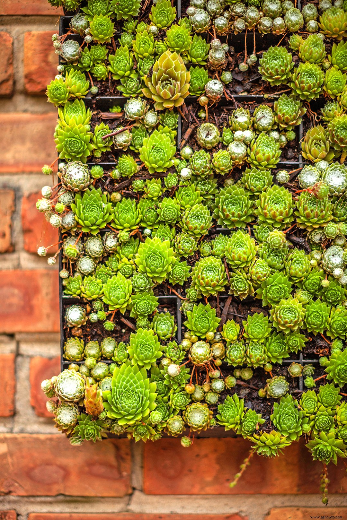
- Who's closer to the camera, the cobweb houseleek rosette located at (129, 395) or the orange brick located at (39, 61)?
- The cobweb houseleek rosette
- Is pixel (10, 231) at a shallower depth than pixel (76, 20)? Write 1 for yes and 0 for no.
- 0
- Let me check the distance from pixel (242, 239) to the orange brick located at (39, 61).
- ~10.9 inches
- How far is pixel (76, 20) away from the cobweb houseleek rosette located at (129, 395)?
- ~12.9 inches
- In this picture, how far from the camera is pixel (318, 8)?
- ~18.2 inches
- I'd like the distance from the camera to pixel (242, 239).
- ~17.8 inches
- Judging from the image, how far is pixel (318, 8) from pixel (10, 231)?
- ~14.2 inches
